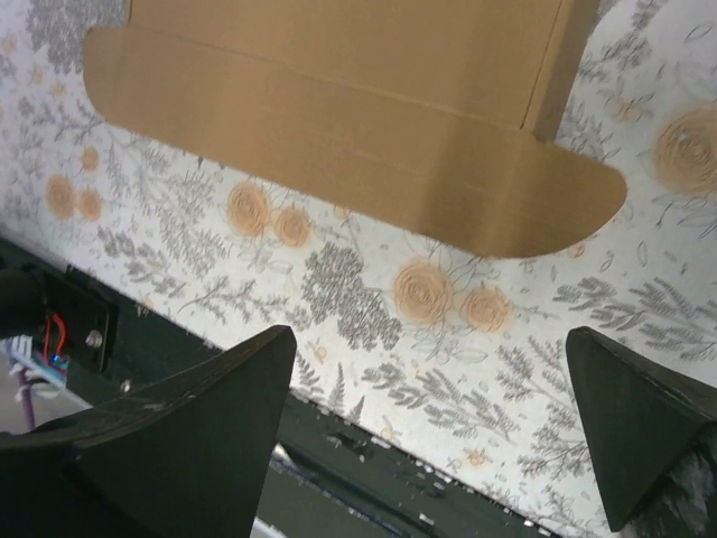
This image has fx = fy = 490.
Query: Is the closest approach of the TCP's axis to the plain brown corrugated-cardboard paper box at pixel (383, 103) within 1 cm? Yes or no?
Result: no
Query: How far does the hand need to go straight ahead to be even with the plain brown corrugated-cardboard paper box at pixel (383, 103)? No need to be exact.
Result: around 13 cm
